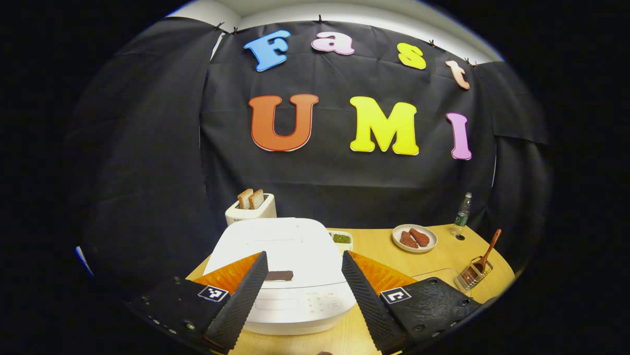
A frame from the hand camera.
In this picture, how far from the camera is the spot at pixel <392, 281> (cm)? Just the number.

8.1

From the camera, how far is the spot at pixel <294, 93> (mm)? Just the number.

697

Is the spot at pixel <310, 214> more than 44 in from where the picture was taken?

Nope.

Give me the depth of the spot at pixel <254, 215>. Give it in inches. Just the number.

17.8

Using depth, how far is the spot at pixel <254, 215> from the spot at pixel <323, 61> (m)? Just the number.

0.856

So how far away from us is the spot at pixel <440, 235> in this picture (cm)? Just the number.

55.8

